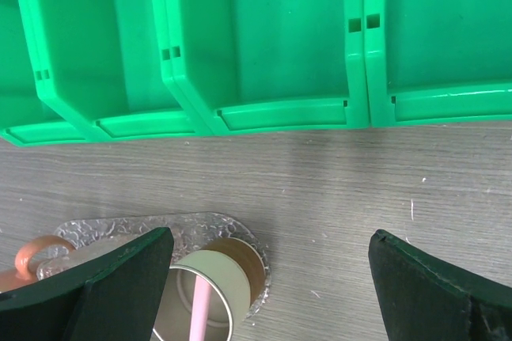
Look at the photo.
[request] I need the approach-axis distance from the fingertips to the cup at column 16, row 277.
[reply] 61mm.
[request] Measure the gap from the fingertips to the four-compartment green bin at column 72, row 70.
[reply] 234mm.
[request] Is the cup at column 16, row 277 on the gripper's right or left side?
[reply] Left.
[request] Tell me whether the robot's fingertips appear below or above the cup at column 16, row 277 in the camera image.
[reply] Above.
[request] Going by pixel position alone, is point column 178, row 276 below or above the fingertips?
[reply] Below.
